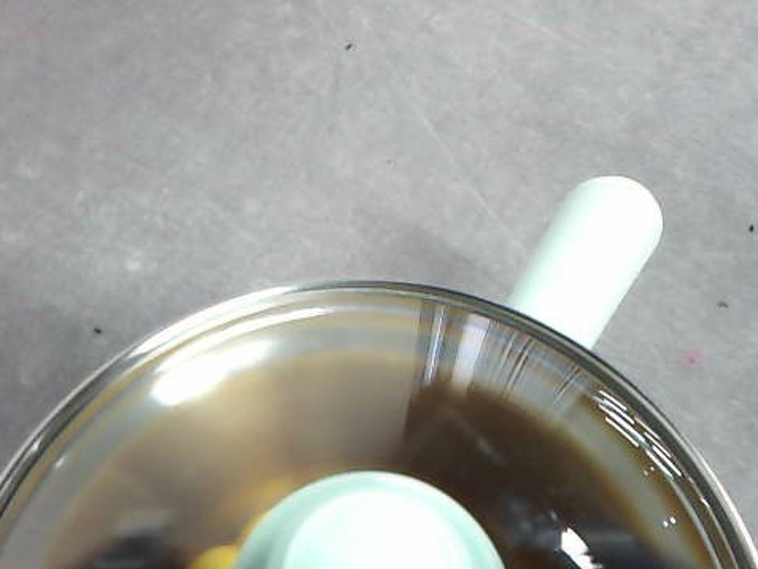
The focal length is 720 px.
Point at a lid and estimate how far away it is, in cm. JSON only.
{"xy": [504, 439], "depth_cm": 15.6}
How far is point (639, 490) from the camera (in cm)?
15.0
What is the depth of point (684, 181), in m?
0.379
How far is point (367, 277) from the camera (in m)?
0.346
